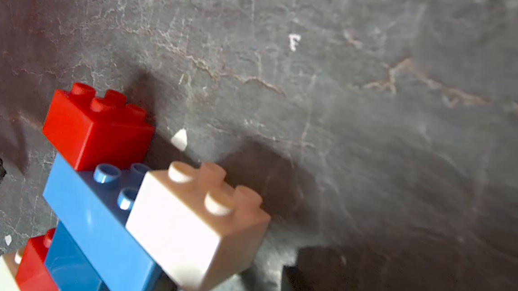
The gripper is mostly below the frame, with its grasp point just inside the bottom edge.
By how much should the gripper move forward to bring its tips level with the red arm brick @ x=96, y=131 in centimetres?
About 3.6 cm, forward only.
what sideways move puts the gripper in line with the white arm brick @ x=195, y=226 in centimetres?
0.9 cm to the left, more or less.
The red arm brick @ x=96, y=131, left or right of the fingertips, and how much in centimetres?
Just about 4.9 cm to the left.
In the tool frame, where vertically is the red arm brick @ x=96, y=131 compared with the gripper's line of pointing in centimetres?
The red arm brick @ x=96, y=131 is 3.2 cm up.
